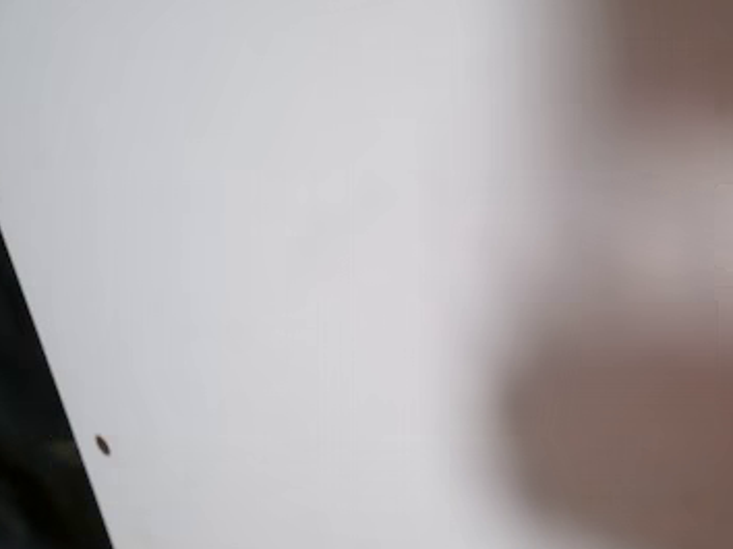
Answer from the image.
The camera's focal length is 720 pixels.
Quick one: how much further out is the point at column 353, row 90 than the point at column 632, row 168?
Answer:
Roughly 2.6 centimetres.
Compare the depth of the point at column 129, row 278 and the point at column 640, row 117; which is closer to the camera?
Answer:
The point at column 640, row 117 is closer.
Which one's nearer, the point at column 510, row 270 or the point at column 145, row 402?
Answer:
Looks like the point at column 510, row 270.
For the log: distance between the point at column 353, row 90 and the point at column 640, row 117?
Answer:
~5.2 centimetres
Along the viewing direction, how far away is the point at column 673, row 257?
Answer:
Looks like 10.4 centimetres.
